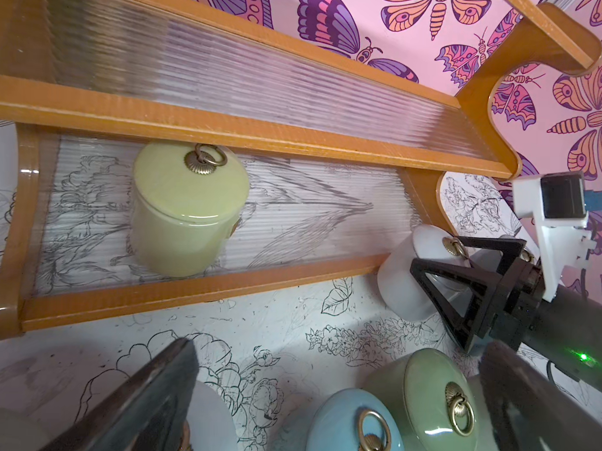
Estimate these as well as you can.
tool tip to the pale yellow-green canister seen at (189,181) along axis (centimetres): 12
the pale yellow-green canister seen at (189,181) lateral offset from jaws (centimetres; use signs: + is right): -10
